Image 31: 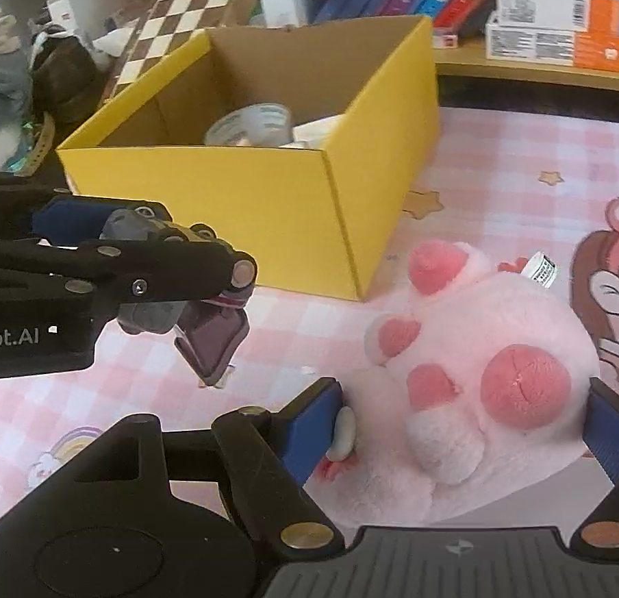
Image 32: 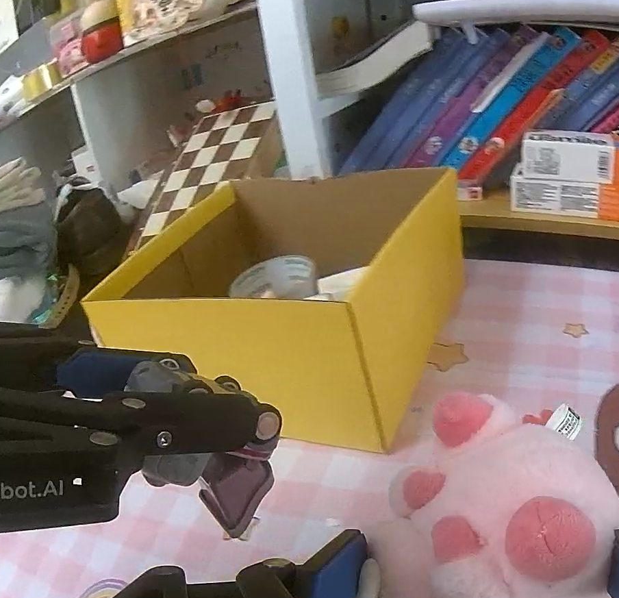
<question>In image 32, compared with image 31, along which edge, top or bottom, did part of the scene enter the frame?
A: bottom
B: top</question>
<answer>B</answer>
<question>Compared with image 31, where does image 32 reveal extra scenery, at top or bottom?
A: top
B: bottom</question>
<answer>A</answer>
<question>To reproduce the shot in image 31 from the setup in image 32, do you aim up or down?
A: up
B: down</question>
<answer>B</answer>
